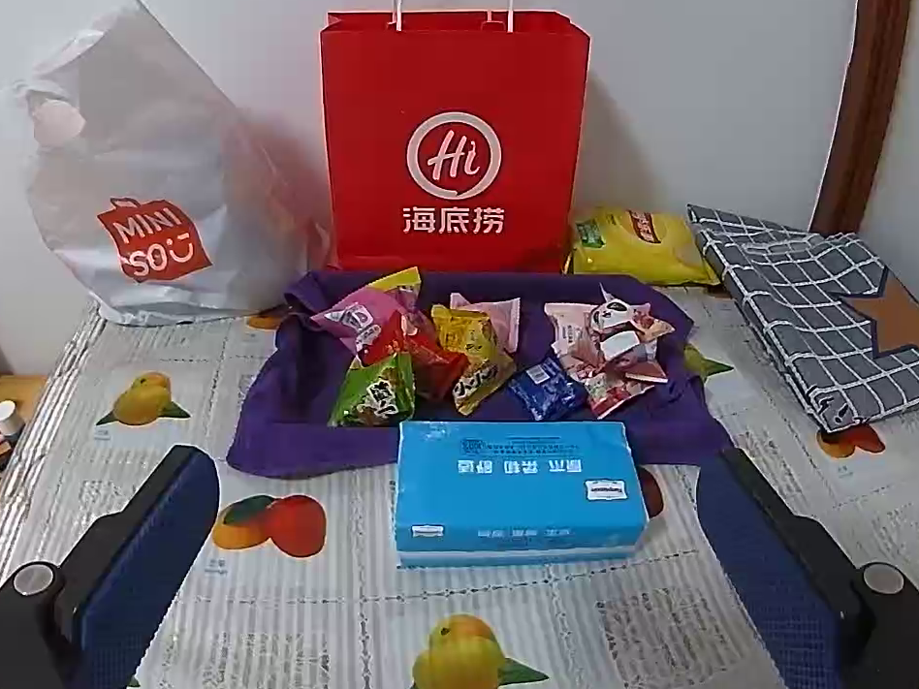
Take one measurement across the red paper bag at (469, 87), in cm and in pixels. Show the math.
Actual size: about 22.4 cm
Opposite edges: (322, 86), (584, 88)
Size in pixels = sqrt((584 - 322)^2 + (88 - 86)^2) = 262 px
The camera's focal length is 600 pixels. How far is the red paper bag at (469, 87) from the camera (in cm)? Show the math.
Distance from the camera = focal length * actual size / size in pixels = 600 * 22.4 / 262 = 51.3 cm
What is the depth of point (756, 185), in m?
0.73
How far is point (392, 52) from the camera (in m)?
0.46
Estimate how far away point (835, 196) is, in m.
0.72
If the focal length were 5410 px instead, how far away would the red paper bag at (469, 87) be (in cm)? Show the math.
Distance from the camera = focal length * actual size / size in pixels = 5410 * 22.4 / 262 = 462.5 cm
